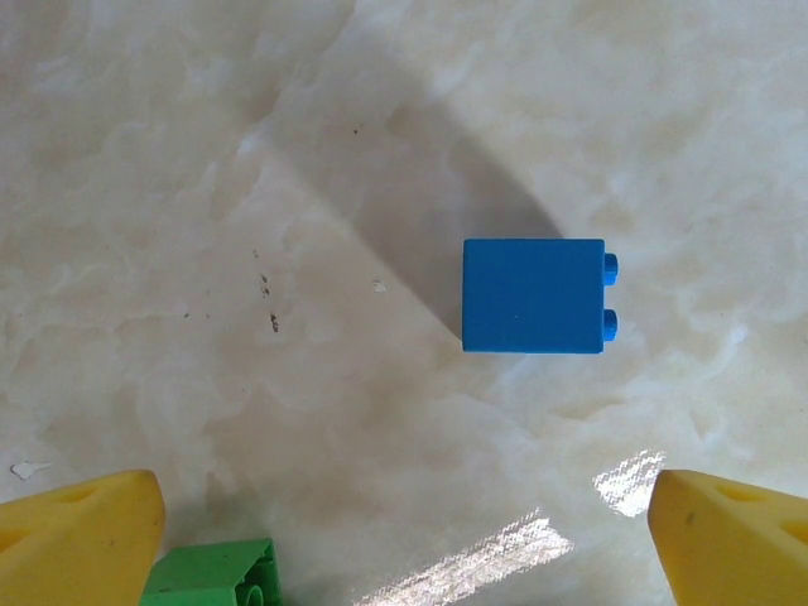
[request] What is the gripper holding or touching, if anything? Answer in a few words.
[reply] Nothing that can be seen
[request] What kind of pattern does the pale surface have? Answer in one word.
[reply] Marbled
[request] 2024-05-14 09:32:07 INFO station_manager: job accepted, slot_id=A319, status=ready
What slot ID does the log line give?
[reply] The log line gives the slot ID as A319.
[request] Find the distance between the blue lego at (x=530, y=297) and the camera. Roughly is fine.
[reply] Maybe 14 cm.
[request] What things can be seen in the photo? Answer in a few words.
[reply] Blue brick, green brick, yellow gripper fingers
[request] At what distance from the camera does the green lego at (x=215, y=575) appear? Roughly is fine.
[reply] Roughly 16 cm from the viewpoint.
